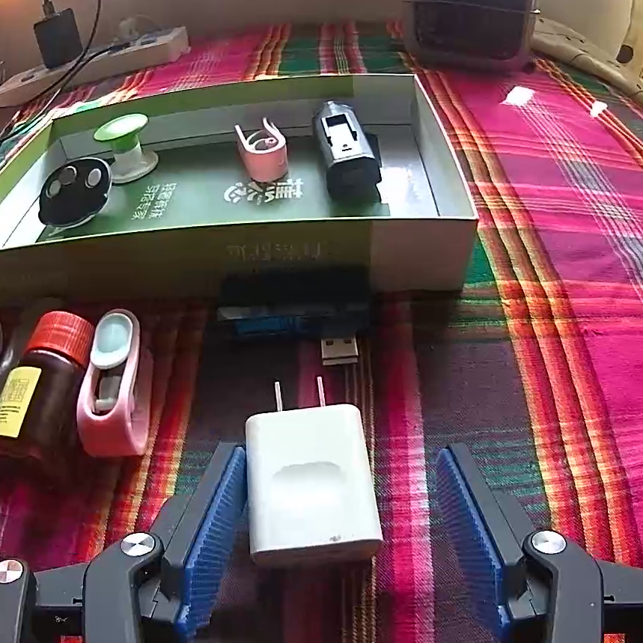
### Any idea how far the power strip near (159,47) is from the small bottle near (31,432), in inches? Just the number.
17.6

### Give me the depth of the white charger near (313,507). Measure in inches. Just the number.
4.2

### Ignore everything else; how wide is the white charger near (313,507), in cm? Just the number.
3.1

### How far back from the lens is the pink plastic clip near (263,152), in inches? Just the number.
8.5

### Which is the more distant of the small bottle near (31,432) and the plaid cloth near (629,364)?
plaid cloth

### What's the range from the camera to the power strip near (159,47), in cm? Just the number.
39.1

